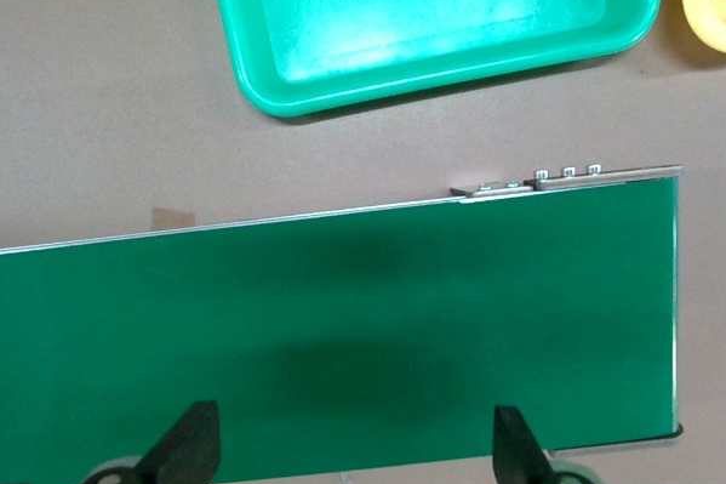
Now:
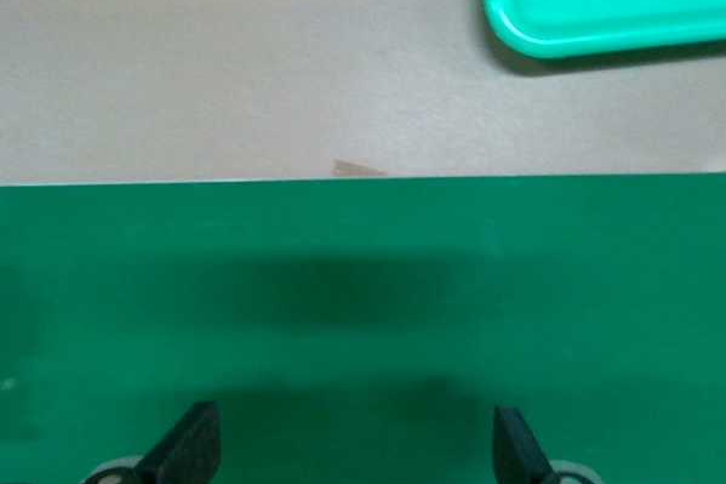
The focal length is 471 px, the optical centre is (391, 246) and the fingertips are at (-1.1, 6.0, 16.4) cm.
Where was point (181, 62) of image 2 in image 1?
[12, 139]
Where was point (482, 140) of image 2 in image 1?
[266, 179]
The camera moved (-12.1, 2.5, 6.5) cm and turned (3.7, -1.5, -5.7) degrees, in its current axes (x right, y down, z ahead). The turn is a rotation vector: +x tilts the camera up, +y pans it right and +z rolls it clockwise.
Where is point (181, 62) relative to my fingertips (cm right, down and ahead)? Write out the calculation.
In image 1: (12, 139)
Lens distortion: small
Corrected for the turn = (12, 139) rotated by (-3.7, 1.5, 5.7) degrees = (48, 137)
Disparity in x = 48 − 181 = -133 px
Pixels from centre = 48 − 391 = -343 px
Depth = (focal length × move right − pixels from centre × move ahead) / disparity = (471 × (-12.1) − (-343) × 6.5) / (-133) = (-5699.1 − (-2229.5)) / (-133) = -3469.6 / (-133) = 26.1 cm
Right of the camera ≈ -11.8 cm
Down from the camera ≈ -10.3 cm
From the fingertips = (right, down, depth) − fingertips = (-11.8, -10.3, 26.1) − (-1.1, 6.0, 16.4) = (-10.7, -16.3, 9.7) cm
Is that point where the fingertips would close? no
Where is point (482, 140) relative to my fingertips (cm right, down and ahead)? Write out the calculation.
In image 1: (266, 179)
Lens distortion: small
Corrected for the turn = (266, 179) rotated by (-3.7, 1.5, 5.7) degrees = (286, 199)
Disparity in x = 286 − 482 = -196 px
Pixels from centre = 286 − 391 = -105 px
Depth = (focal length × move right − pixels from centre × move ahead) / disparity = (471 × (-12.1) − (-105) × 6.5) / (-196) = (-5699.1 − (-682.5)) / (-196) = -5016.6 / (-196) = 25.6 cm
Right of the camera = (x − centre x) × depth / focal length = (482 − 391) × 25.6 / 471 = 4.9 cm
Down from the camera = (y − centre y) × depth / focal length = (140 − 246) × 25.6 / 471 = -5.8 cm
From the fingertips = (right, down, depth) − fingertips = (4.9, -5.8, 25.6) − (-1.1, 6.0, 16.4) = (6.0, -11.8, 9.2) cm
Is that point where the fingertips would close? no
